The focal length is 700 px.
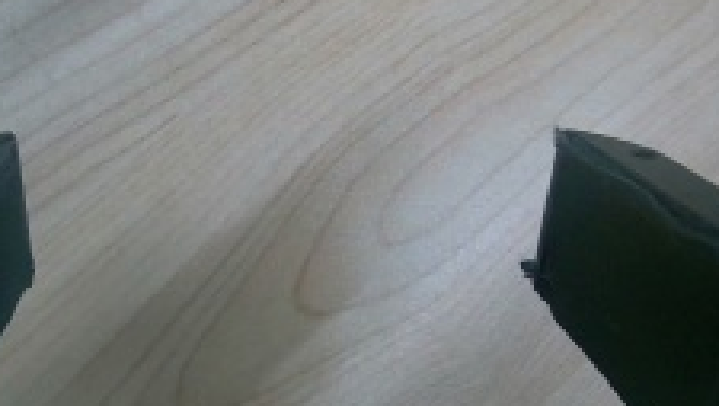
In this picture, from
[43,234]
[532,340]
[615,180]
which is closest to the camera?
[615,180]

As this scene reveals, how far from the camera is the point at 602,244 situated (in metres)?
0.096

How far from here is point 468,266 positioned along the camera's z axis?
0.147 m

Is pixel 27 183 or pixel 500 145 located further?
pixel 500 145

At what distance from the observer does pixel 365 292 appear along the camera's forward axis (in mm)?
139

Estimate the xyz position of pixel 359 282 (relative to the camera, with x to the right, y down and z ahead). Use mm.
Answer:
(-1, 16, 139)

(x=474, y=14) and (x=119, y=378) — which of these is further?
(x=474, y=14)

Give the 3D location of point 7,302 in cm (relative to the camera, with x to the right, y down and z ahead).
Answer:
(-4.8, 1.4, 8.9)

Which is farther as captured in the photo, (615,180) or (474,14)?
(474,14)

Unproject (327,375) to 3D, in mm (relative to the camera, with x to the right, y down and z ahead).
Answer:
(-7, 33, 134)

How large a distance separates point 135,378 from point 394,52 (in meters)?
0.083

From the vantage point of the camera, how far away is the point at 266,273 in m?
0.133

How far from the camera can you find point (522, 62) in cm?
15.7

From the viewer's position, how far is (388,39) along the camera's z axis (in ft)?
0.483

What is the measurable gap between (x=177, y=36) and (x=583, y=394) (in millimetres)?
110

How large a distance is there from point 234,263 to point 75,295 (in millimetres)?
30

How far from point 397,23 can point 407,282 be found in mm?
54

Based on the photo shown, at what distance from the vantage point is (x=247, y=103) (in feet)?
0.445

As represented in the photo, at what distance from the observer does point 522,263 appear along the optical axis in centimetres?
14.8

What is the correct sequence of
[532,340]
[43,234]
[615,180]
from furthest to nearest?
[532,340] > [43,234] > [615,180]

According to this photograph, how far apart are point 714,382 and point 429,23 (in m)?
0.093

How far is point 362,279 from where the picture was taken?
0.139 metres

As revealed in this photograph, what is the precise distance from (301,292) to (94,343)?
40mm
